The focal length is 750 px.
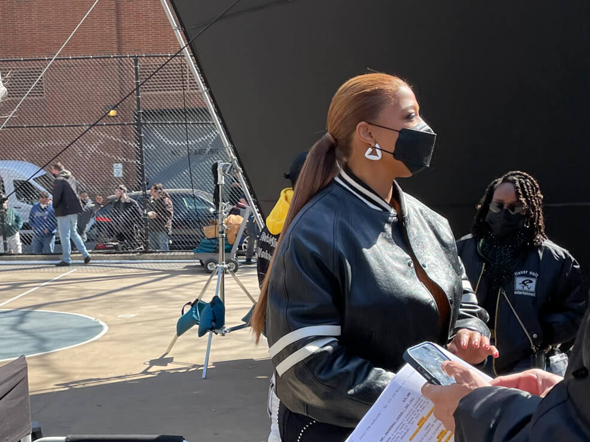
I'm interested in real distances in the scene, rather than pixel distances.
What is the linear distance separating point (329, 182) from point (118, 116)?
2243 centimetres

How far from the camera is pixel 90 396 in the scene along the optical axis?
6176 millimetres

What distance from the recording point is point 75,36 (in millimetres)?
25814

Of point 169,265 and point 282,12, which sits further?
point 169,265

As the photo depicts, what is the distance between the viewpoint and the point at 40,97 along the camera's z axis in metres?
22.9

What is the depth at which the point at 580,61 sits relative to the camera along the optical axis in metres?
4.50

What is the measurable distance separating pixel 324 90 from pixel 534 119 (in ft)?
5.82

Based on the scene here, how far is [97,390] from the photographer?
636 centimetres

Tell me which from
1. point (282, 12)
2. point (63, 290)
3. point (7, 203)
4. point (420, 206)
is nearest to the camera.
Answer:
point (420, 206)

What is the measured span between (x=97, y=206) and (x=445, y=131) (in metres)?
14.5

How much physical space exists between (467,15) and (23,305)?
7.85 m

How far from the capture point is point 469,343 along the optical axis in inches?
86.0

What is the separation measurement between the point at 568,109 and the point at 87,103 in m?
19.8

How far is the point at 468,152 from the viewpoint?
5.22 metres

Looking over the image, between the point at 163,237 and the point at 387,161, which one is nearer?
the point at 387,161

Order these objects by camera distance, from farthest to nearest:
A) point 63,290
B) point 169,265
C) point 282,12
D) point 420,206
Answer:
point 169,265, point 63,290, point 282,12, point 420,206

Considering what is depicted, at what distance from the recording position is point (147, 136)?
69.7 ft

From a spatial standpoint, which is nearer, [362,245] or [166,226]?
[362,245]

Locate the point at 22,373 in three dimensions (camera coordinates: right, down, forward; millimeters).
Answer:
(-1028, 581, 2934)

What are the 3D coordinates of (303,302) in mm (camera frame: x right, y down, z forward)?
(25, 223, 2047)

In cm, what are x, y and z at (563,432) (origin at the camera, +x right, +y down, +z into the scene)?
(36, 28, 96)

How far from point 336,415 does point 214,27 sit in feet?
16.1

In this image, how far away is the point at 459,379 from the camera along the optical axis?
4.45 feet
